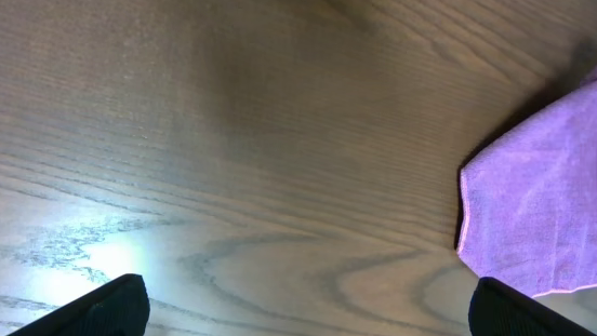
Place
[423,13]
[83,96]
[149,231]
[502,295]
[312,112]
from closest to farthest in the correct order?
[502,295], [83,96], [149,231], [312,112], [423,13]

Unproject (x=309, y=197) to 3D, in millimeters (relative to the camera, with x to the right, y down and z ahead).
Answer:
(10, 24, 294)

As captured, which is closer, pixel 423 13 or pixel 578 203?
pixel 423 13

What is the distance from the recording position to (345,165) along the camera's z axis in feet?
0.990

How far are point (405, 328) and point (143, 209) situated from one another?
0.862 ft

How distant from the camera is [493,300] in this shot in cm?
8.2

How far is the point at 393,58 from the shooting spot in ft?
1.004

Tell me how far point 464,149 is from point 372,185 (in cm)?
10.5

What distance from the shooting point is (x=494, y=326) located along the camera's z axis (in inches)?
3.21

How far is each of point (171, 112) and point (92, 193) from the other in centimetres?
7.8

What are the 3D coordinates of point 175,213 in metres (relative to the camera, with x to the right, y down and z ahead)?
(-0.091, 0.034, 0.264)

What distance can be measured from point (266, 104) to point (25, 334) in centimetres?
22.9

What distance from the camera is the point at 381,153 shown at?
1.020 ft

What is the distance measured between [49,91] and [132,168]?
0.071 metres

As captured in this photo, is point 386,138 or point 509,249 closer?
point 386,138

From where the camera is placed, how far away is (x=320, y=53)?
0.938 feet

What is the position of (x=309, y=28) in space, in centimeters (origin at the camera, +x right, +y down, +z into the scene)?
(0.9, -11.2, 28.1)

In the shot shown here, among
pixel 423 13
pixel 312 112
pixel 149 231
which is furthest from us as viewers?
pixel 423 13

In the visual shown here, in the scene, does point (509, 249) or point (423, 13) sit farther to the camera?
point (509, 249)

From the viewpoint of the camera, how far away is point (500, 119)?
348 mm

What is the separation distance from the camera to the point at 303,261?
0.298m

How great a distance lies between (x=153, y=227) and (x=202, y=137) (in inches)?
2.97

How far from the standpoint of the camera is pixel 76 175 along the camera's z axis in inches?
9.53
